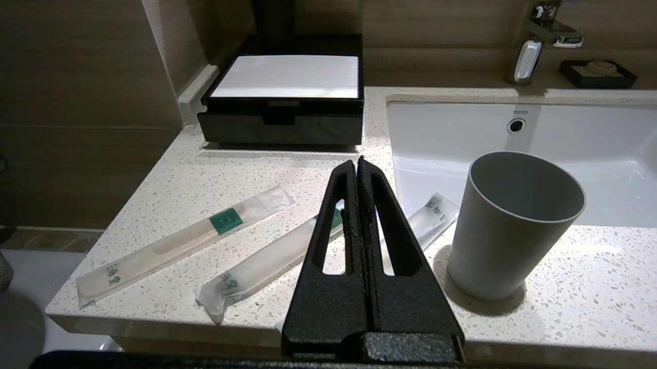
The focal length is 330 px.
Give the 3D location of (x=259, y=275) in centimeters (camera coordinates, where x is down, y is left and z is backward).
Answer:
(7.7, 6.0, -29.3)

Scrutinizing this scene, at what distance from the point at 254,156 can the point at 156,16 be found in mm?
222

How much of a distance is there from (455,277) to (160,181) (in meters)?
0.356

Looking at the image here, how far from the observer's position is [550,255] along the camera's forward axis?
31.5 cm

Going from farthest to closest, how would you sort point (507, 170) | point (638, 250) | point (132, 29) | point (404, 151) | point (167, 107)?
1. point (404, 151)
2. point (167, 107)
3. point (132, 29)
4. point (638, 250)
5. point (507, 170)

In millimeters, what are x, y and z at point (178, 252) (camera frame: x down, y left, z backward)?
(64, 147, -328)

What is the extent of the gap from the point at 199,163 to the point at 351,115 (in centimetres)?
21.0

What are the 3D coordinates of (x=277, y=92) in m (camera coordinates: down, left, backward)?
(-0.128, 0.066, -0.444)

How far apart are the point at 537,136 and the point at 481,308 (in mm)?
443

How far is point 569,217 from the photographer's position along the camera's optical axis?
221 mm

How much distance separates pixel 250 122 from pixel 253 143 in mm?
43

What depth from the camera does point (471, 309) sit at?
278 millimetres

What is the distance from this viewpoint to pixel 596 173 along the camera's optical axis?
569mm

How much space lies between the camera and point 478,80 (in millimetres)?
604

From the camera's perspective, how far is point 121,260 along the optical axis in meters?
0.324

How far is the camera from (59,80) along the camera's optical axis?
1.582 ft

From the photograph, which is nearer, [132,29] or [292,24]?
[132,29]

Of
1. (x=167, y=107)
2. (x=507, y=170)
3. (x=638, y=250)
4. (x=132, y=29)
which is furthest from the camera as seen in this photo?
(x=167, y=107)

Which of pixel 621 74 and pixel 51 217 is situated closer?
pixel 621 74

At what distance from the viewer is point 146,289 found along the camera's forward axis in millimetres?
303

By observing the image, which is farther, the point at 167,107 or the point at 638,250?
the point at 167,107

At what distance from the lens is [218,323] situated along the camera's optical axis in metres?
0.276

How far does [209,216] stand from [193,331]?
4.95 inches
